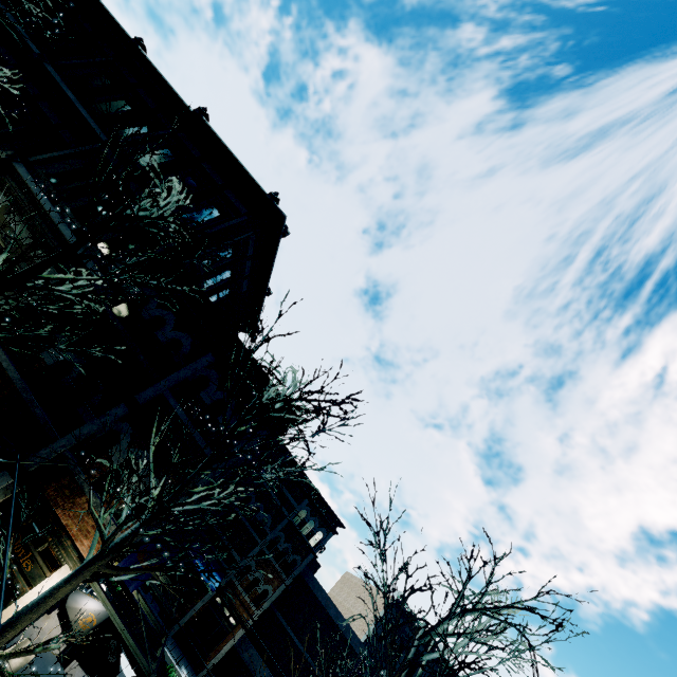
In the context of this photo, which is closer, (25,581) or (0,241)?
(25,581)

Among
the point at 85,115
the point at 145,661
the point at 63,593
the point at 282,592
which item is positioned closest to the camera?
the point at 63,593

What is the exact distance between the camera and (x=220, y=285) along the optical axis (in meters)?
16.1

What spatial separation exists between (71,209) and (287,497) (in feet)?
72.7

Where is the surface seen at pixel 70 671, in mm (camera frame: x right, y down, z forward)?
(-9253, 11479, 11680)

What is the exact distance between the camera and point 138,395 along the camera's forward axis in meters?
10.0

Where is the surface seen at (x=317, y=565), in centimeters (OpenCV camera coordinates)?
(-187, 2061, 3075)

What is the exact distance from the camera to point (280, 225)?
45.4ft

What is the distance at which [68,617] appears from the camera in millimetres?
9344

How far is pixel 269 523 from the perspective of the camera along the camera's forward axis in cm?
2447

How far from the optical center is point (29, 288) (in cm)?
652

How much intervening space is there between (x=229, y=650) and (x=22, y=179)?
94.9 ft

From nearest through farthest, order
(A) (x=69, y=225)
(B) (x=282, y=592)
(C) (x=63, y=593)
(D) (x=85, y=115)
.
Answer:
(C) (x=63, y=593) < (A) (x=69, y=225) < (D) (x=85, y=115) < (B) (x=282, y=592)

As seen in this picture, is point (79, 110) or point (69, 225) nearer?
point (69, 225)

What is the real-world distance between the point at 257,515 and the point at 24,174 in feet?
75.3

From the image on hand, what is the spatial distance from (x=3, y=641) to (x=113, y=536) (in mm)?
2029

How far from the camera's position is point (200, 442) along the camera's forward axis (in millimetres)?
10102

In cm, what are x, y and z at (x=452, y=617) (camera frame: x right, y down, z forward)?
(188, 462, 561)

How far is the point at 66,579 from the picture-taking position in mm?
5922

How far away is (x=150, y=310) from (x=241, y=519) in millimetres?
18796

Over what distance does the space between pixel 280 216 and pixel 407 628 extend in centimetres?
3281

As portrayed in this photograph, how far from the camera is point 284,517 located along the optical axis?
81.7 feet

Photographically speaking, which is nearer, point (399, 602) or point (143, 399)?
point (143, 399)
